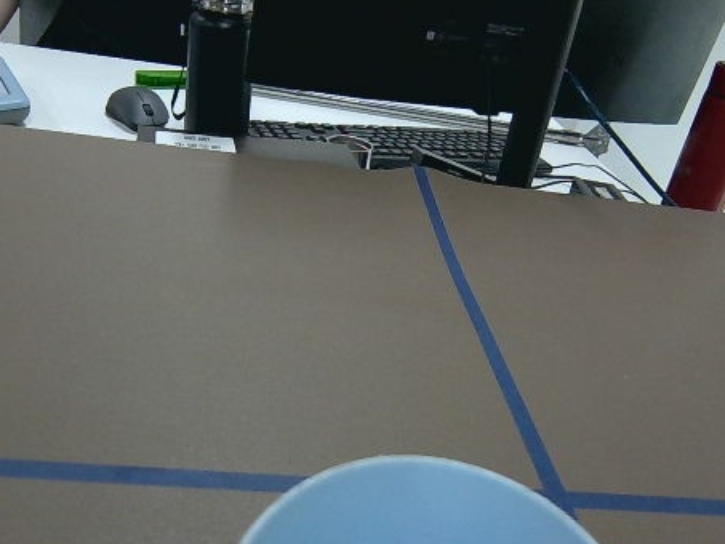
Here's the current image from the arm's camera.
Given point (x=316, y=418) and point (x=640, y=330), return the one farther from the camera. Farther: point (x=640, y=330)
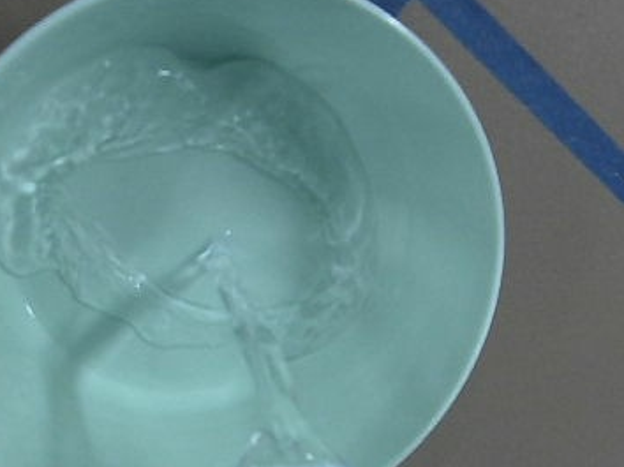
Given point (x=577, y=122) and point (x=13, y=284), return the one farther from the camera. Farther: point (x=577, y=122)
